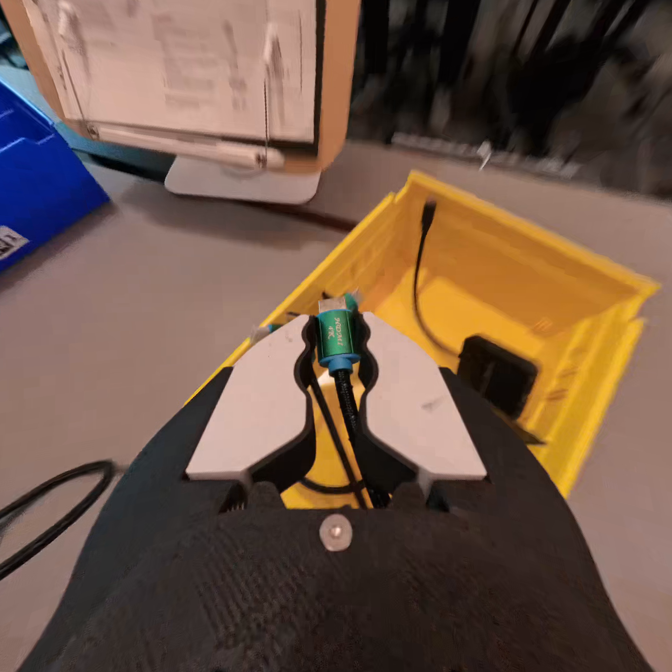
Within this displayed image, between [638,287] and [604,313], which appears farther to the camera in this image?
[604,313]

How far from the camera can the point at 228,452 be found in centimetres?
6.7

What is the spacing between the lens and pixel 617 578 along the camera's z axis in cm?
22.3

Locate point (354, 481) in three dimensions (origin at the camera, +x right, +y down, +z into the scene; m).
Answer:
(0.016, 0.130, 0.253)

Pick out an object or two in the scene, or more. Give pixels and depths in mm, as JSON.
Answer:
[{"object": "yellow bin", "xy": [600, 327], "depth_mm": 228}, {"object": "green HDMI plug", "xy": [334, 336], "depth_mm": 126}]

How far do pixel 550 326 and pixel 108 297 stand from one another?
498mm

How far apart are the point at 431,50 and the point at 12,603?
2.49 m

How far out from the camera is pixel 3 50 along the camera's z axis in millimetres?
2040

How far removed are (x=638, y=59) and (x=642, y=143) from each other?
0.59 m

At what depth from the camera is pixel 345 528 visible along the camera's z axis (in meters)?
0.05

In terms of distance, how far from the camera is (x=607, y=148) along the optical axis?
4.708ft

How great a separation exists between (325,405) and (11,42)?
12.471 feet

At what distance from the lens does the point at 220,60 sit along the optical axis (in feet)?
0.82

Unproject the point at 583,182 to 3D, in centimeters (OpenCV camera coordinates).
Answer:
(119.3, -74.0, 136.0)

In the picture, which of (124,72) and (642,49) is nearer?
(124,72)

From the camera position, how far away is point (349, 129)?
155.0cm

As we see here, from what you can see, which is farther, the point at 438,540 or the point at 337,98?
the point at 337,98

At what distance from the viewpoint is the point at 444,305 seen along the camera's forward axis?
0.32 m
